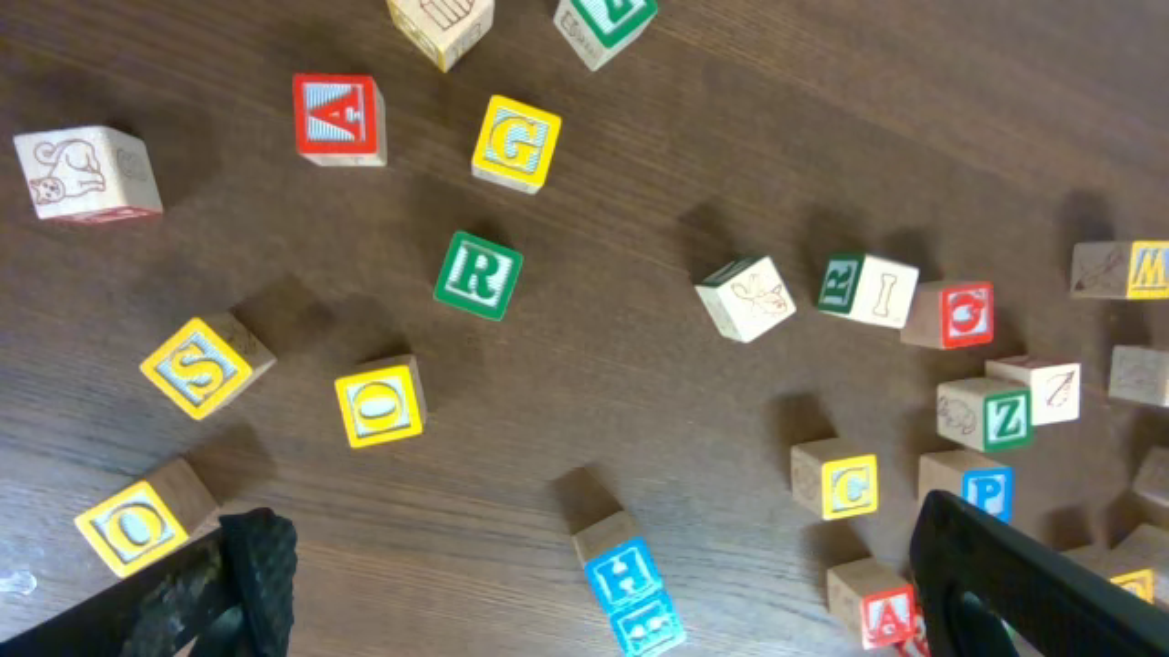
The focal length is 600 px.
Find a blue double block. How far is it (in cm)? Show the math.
Pixel: (623, 573)
Opposite edges: (609, 614), (663, 588)
Span in pixels = sqrt((663 - 609)^2 + (614 - 588)^2) = 60 px
Actual span ≈ 2.8 cm
Distance from the camera = focal length * actual span / span in pixels = 600 * 2.8 / 60 = 28.0 cm
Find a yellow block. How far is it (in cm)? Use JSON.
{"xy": [850, 499], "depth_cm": 29.4}
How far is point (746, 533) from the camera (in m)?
0.318
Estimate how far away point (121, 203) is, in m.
0.220
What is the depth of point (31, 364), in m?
0.247
